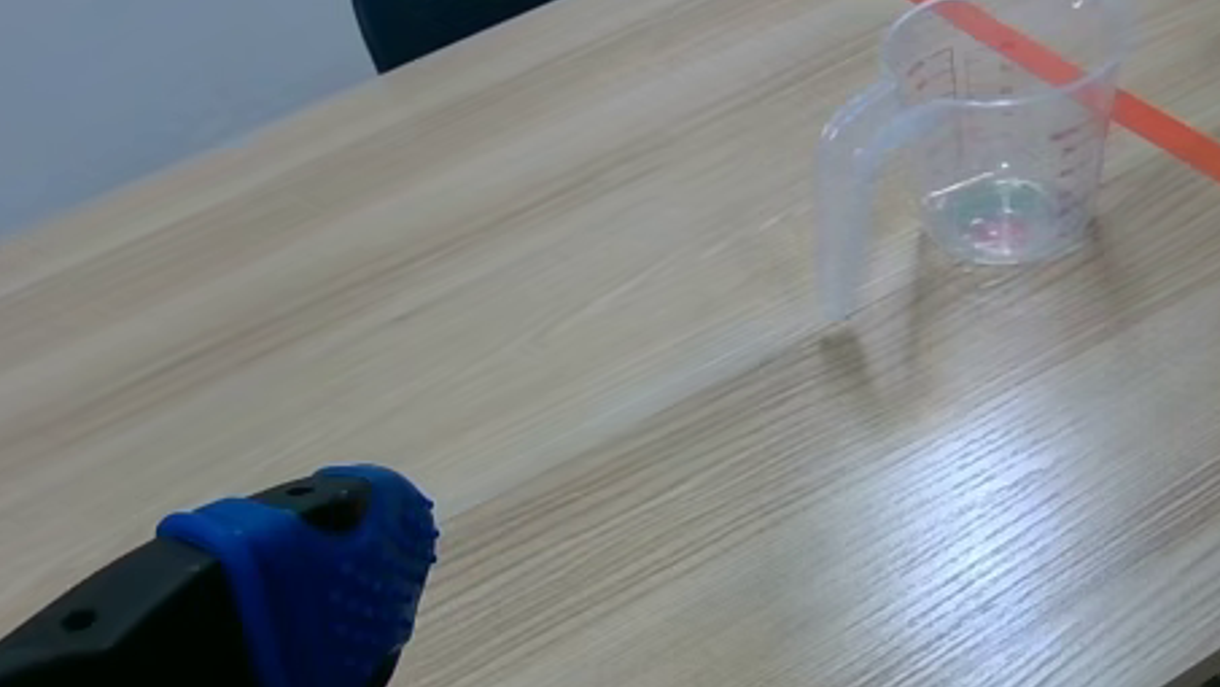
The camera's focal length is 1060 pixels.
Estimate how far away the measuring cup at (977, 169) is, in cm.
42.9
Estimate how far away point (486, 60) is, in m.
0.652
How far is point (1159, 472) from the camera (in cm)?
36.1
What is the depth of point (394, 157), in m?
0.594
